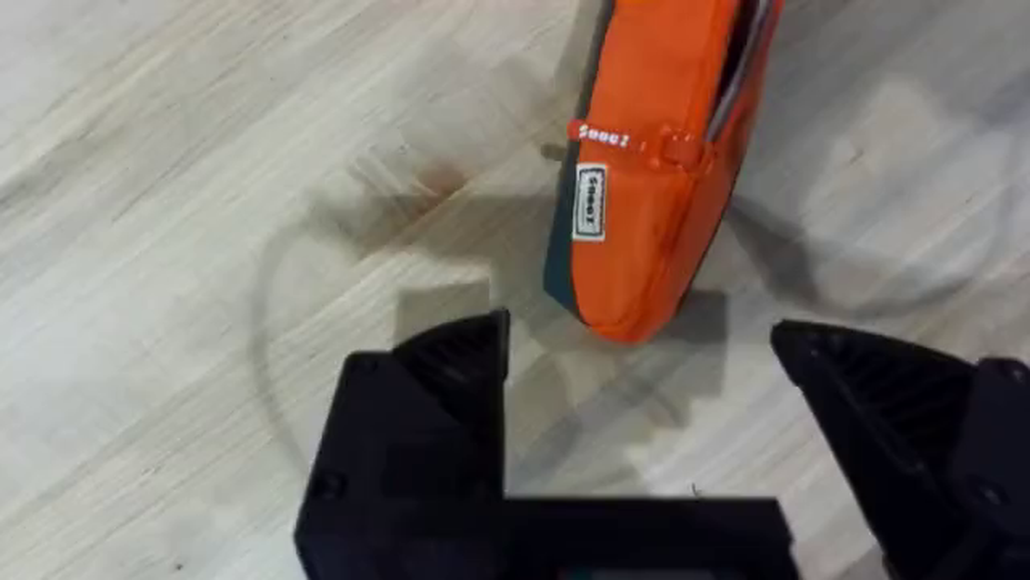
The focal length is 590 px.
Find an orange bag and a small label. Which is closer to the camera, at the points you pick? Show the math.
Orange bag: at (660, 131), depth ≈ 25.2 cm
Small label: at (591, 171), depth ≈ 28.4 cm
Compare the depths: 25.2 < 28.4
Closer to the camera: orange bag
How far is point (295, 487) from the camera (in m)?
0.316
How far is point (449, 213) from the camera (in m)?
0.326
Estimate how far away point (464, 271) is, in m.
0.327
